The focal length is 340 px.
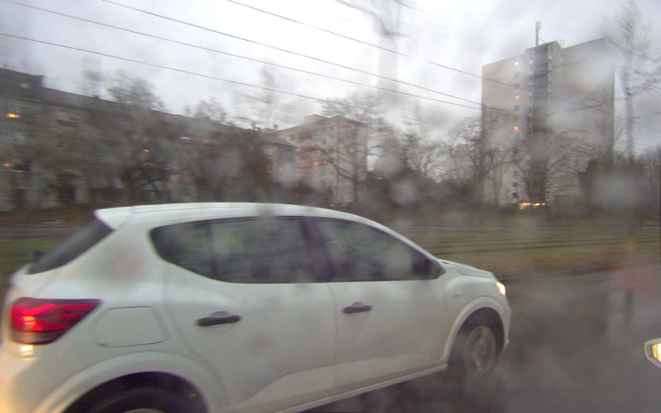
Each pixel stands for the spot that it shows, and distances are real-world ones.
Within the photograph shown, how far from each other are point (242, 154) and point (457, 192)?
84.2 feet

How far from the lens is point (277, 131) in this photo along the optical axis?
1550 centimetres

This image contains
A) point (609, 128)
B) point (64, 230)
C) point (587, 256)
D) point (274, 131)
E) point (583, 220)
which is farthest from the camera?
point (583, 220)

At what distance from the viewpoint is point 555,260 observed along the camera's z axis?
856 centimetres

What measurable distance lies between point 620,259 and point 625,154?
419 centimetres

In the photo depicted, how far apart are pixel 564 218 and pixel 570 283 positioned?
1787 inches

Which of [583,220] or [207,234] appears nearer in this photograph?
[207,234]

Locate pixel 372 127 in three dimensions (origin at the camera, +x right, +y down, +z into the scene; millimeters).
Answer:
(814, -1604, 6975)

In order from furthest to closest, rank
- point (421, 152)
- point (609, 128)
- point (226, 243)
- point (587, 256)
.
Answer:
point (609, 128) > point (421, 152) > point (587, 256) > point (226, 243)

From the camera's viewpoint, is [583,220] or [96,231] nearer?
[96,231]

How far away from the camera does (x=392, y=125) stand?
22.1 ft

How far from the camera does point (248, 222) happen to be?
2.11 metres

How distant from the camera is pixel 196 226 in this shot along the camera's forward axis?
198 centimetres

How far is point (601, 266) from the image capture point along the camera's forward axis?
900cm

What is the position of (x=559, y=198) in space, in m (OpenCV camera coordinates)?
(29.33, -1.32, 43.93)

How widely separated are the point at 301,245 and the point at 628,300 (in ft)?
46.6

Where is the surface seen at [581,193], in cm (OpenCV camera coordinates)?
(4080, -241, 5574)

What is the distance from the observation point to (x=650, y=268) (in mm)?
8913

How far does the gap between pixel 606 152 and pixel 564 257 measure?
1089 inches

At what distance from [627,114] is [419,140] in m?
9.90

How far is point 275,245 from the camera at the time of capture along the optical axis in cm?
223

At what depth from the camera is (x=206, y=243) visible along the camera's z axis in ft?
6.70
